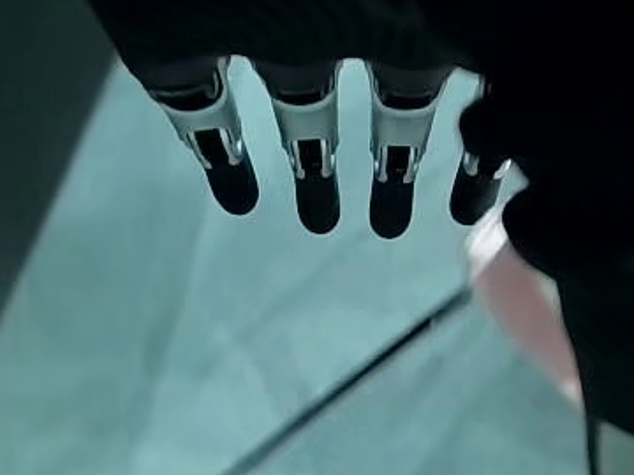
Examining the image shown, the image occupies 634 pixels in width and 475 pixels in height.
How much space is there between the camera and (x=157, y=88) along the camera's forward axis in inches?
4.34

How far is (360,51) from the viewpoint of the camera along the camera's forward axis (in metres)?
0.076

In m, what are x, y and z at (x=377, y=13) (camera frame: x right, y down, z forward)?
(0.007, -0.025, 0.065)

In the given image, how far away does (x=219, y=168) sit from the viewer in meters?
0.141

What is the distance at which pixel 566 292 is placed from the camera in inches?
2.64

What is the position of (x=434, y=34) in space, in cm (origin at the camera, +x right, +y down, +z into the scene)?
(1.3, -2.2, 6.2)

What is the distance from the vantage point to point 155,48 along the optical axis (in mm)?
88

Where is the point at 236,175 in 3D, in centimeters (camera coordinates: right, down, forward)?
(-2.0, -1.5, 14.5)

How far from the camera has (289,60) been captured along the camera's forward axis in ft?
0.268

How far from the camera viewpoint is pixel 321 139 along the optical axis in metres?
0.139

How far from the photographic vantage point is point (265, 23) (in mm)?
73

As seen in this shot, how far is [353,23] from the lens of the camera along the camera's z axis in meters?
0.070
